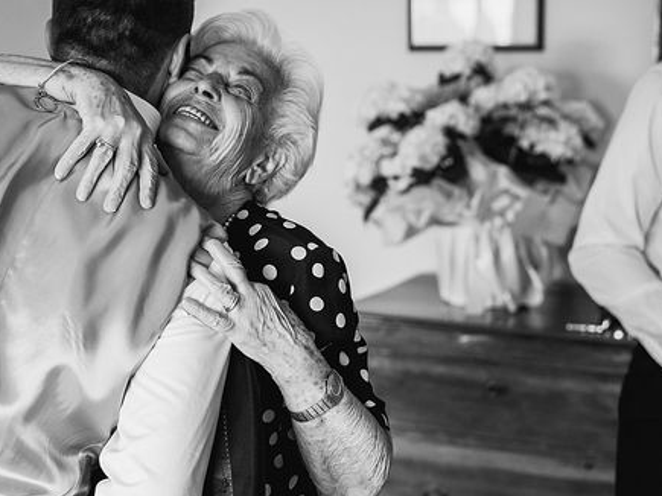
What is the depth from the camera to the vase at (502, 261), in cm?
313.1
